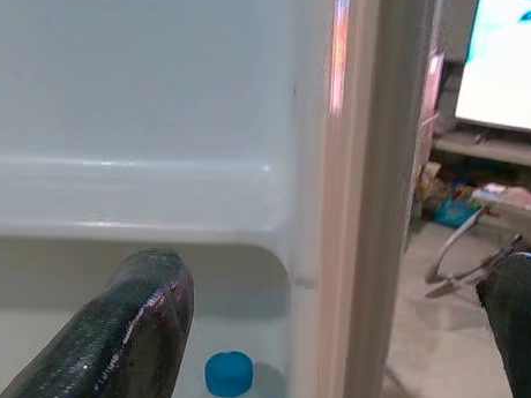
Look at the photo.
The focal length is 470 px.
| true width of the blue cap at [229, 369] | 29 mm |
